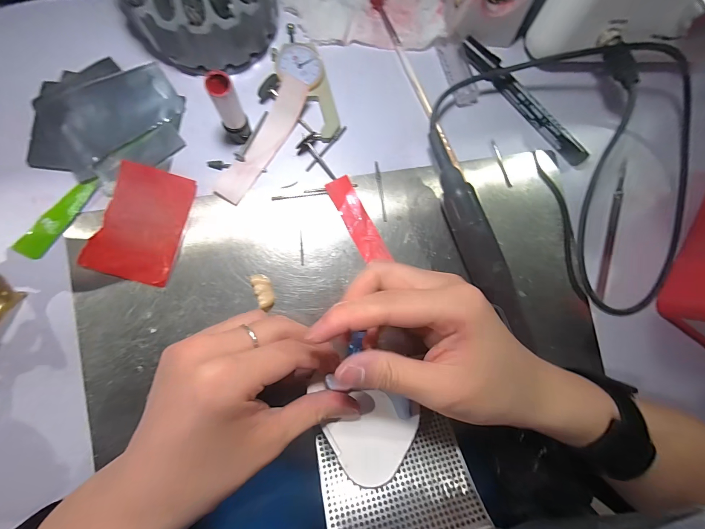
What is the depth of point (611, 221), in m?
0.278
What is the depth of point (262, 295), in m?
0.224
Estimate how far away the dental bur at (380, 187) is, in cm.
25.2
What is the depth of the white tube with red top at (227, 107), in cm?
21.4
